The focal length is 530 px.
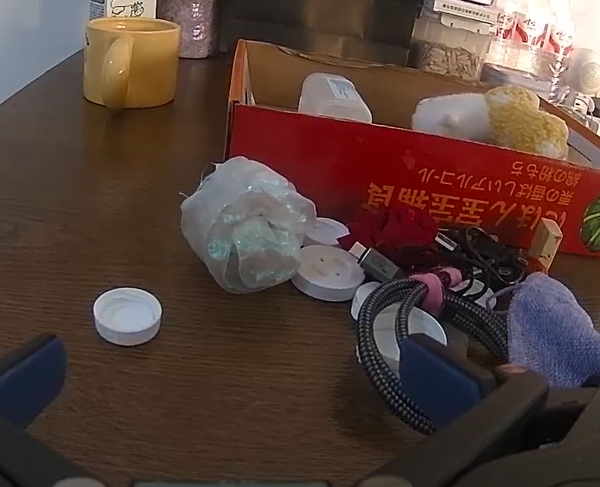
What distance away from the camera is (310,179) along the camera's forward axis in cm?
31.4

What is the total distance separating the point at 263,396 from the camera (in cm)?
20.8

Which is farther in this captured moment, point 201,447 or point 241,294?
point 241,294

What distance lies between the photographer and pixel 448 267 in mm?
265

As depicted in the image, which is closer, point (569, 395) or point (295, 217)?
point (569, 395)

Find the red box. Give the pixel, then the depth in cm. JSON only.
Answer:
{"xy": [441, 190], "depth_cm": 32.5}

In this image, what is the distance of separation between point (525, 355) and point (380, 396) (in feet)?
0.27

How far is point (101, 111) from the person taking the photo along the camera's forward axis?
1.494ft

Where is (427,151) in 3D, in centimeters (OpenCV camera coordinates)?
(7.8, -5.5, 30.8)

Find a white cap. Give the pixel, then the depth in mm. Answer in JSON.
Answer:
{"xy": [127, 315], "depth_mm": 218}

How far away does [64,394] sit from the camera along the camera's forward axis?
18.6cm

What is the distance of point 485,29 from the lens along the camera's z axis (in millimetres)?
677

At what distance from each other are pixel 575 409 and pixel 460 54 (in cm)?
71.8

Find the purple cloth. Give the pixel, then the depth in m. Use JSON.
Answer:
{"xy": [568, 338], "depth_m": 0.229}

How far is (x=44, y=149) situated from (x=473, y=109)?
0.35 m

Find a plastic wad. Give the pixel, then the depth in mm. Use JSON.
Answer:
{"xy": [248, 232], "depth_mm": 240}

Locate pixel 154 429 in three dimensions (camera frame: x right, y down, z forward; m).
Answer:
(-0.053, 0.070, 0.183)

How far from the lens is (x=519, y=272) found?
0.30 metres

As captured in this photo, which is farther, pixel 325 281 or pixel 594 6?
pixel 594 6

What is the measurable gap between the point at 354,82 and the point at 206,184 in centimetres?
30.3

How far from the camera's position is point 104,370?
201 millimetres
